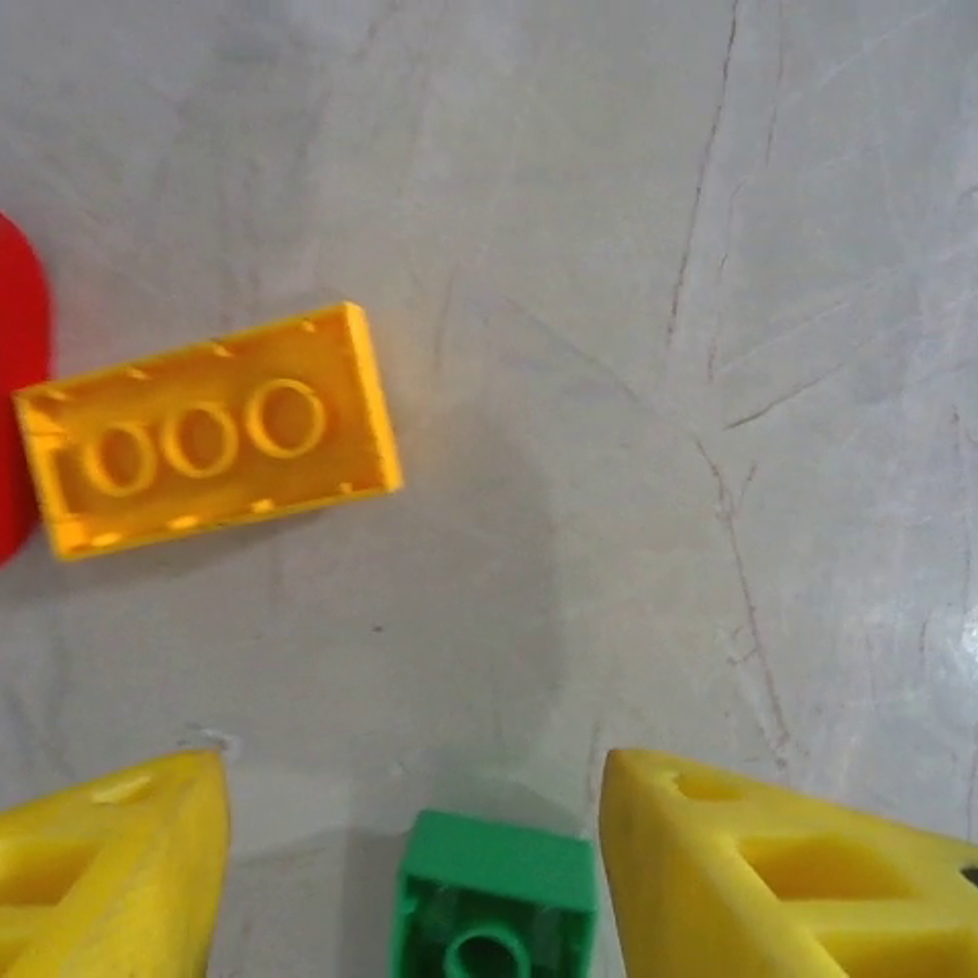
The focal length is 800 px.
Suppose the image were accidentally flipped horizontally. Would the green lego at (x=496, y=897) then show up to the right or left of the yellow lego at (x=251, y=426)? Answer: Left
If the photo is rotated 90 degrees clockwise, which ends up farther right: the green lego at (x=496, y=897) or the yellow lego at (x=251, y=426)? Answer: The yellow lego
If you slide a card upward over the picture from the bottom, which of the green lego at (x=496, y=897) or the yellow lego at (x=251, y=426) disappears later? Answer: The yellow lego
To widen the gap between the yellow lego at (x=251, y=426) and the green lego at (x=496, y=897) by nudging only the green lego at (x=496, y=897), which side of the green lego at (x=496, y=897) do you touch, left or right, in the camera's view? Answer: Left
